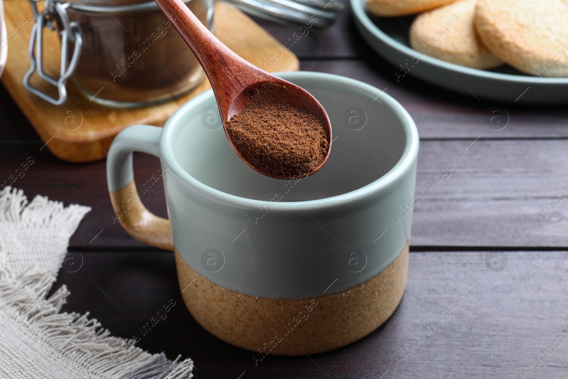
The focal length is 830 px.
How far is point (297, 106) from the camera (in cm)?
31.8
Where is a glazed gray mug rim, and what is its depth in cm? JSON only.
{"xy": [309, 203], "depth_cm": 26.9}
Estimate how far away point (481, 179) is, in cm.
40.4
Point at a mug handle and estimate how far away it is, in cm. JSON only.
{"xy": [128, 190], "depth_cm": 33.6}
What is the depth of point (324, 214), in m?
0.27
